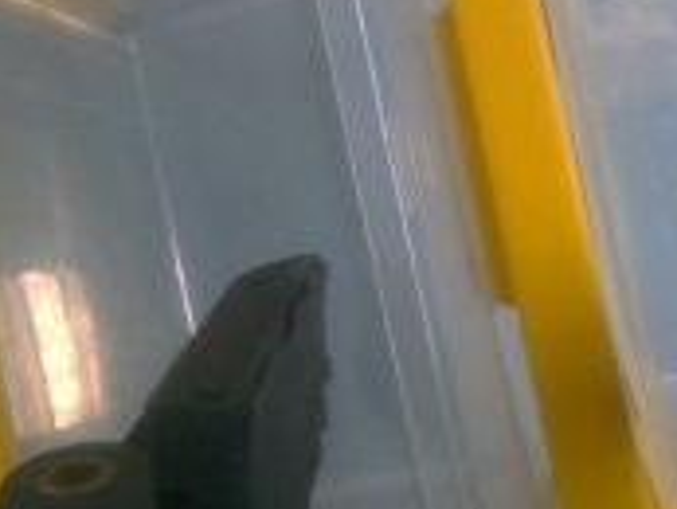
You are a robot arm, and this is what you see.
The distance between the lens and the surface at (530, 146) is 11 centimeters.
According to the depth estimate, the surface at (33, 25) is 14 centimeters from the camera.
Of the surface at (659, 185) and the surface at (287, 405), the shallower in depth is the surface at (287, 405).
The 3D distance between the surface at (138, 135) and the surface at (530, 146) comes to 6 centimeters.
